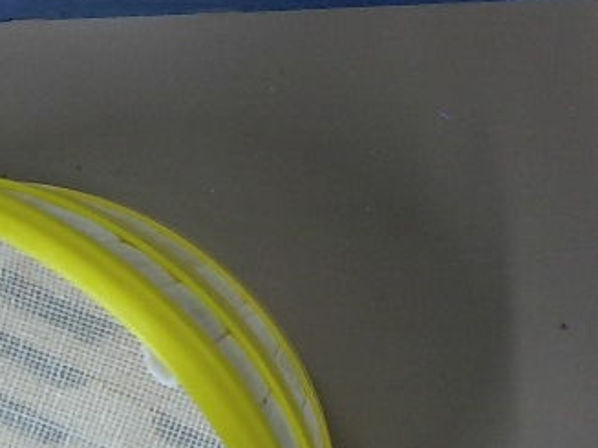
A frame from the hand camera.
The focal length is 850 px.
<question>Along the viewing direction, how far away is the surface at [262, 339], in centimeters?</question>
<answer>approximately 23.6 centimeters</answer>
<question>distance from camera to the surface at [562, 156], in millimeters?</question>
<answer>approximately 278 millimeters</answer>
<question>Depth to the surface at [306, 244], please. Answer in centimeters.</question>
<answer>approximately 28.2 centimeters</answer>
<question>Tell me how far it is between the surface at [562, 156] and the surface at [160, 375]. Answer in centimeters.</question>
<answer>approximately 15.8 centimeters</answer>
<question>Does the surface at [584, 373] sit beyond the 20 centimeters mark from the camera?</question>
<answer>yes</answer>
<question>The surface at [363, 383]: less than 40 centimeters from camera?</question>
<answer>yes</answer>
